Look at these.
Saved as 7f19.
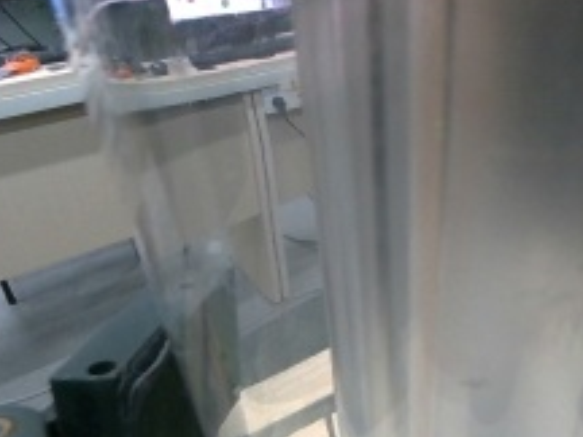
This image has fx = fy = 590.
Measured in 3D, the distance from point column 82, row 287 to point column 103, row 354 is 2.12 m.
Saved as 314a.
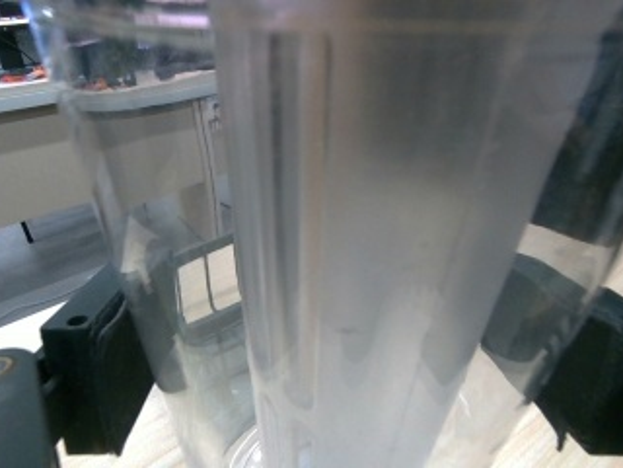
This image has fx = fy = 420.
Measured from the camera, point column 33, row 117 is 1.24 m away.
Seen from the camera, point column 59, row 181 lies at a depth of 1.36 m.
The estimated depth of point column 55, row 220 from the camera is 2.07 m.
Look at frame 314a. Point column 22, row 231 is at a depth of 1.99 m.
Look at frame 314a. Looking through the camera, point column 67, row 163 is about 1.35 m away.
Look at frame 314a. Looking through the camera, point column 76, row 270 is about 1.66 m away.
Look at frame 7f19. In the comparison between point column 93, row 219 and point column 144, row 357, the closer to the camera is point column 144, row 357.
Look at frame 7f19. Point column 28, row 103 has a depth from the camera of 1.33 m.
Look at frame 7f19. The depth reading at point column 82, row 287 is 2.08 m.
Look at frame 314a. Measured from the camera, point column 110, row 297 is 0.07 m away.
